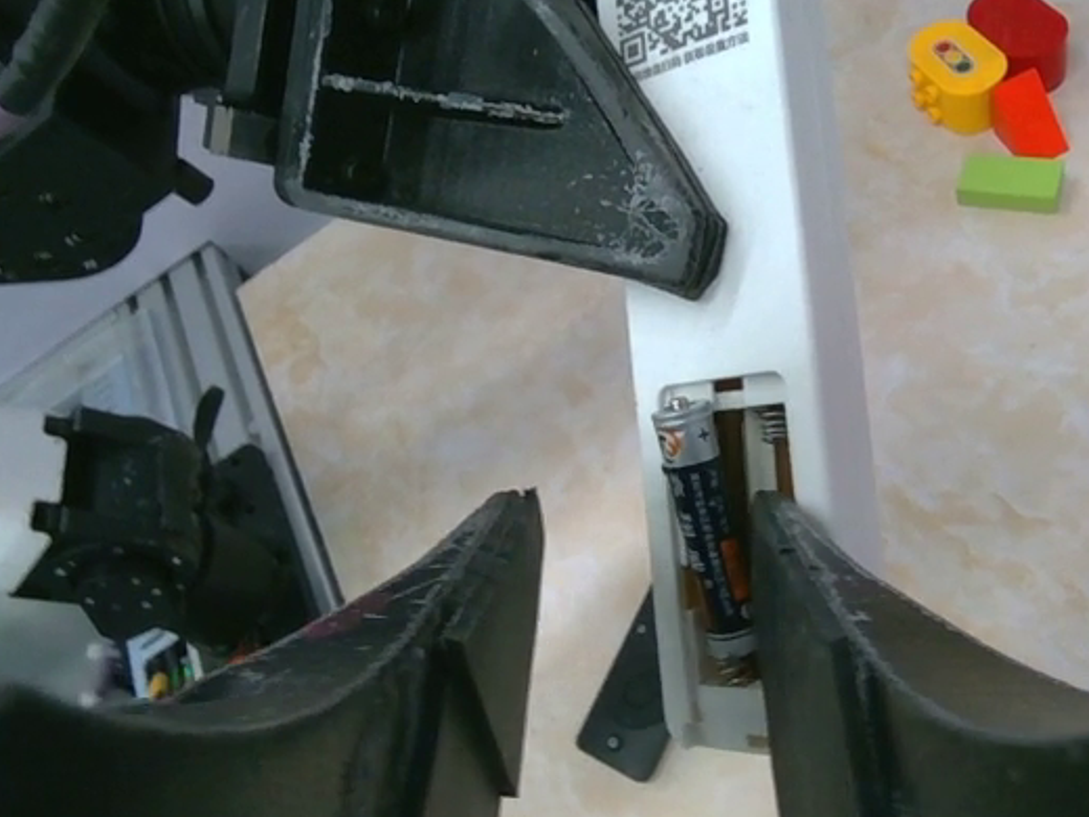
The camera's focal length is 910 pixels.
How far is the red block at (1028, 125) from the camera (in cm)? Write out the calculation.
Real size ≈ 4.5 cm
Edges: (1005, 80), (1043, 155)
Size in pixels = √((1043 − 1005)² + (155 − 80)²) = 84 px
Distance from the camera = focal length × real size ÷ size in pixels = 910 × 4.5 ÷ 84 = 48.8 cm
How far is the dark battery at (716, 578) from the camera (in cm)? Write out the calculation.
Real size ≈ 4.6 cm
Edges: (680, 398), (737, 679)
Size in pixels = √((737 − 680)² + (679 − 398)²) = 287 px
Distance from the camera = focal length × real size ÷ size in pixels = 910 × 4.6 ÷ 287 = 14.6 cm
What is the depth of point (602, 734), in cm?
40.4
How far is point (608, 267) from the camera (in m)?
0.148
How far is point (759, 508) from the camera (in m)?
0.133
